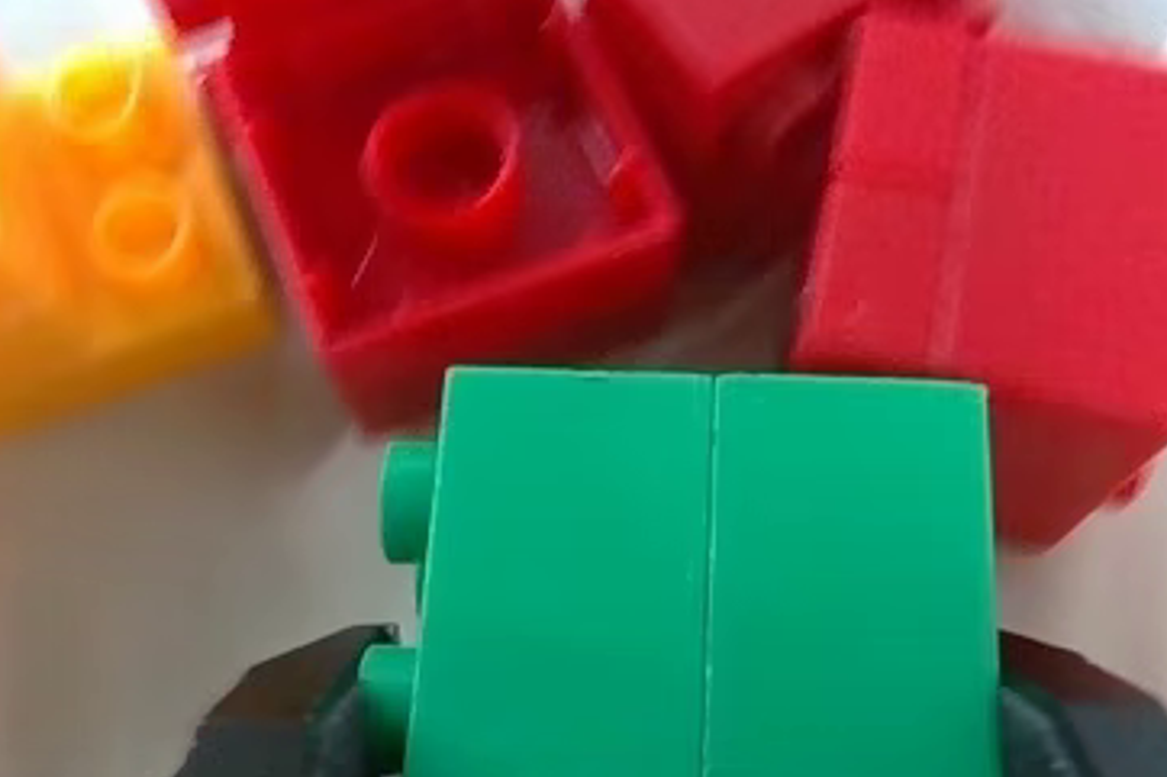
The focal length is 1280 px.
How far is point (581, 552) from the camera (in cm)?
8.4
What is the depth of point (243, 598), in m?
0.116
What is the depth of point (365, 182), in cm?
11.2
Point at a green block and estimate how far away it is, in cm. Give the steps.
Pixel: (849, 720)
Edges: (711, 618), (995, 627)
Span in pixels = √((995 − 711)² + (627 − 618)²) = 284 px
Actual span ≈ 1.8 cm
Distance = focal length × actual span / span in pixels = 1280 × 1.8 / 284 = 8.1 cm
